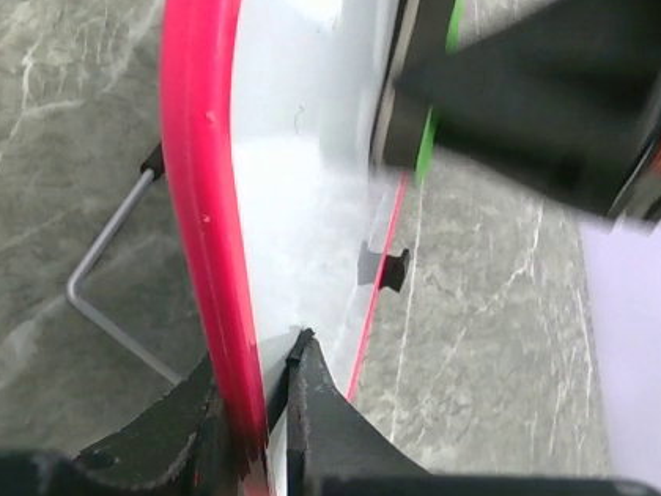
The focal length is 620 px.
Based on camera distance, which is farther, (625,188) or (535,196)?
(535,196)

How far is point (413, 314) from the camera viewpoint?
0.456 metres

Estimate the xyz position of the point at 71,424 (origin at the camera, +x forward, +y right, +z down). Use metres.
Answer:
(0.240, -0.105, 0.071)

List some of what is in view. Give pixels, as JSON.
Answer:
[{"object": "bent wire leg", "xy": [76, 287]}]

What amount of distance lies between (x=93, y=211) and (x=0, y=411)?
0.092 meters

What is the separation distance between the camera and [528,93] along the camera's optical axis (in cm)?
19.4

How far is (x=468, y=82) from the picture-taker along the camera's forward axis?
19.9 cm

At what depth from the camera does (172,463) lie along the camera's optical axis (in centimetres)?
7.3

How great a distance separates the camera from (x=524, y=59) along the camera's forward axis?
19.6 centimetres

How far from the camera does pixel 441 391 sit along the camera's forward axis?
0.468 metres

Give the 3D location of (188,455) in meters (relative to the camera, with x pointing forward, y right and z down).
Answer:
(0.076, -0.018, 0.027)

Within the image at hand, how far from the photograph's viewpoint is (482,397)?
51.9cm

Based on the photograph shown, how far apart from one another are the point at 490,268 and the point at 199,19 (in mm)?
528

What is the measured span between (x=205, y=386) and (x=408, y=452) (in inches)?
13.61

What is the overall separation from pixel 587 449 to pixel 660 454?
0.132 meters

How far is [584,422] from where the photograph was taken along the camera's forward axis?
70.4cm

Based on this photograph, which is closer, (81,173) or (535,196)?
(535,196)

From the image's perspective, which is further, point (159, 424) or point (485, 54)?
point (485, 54)
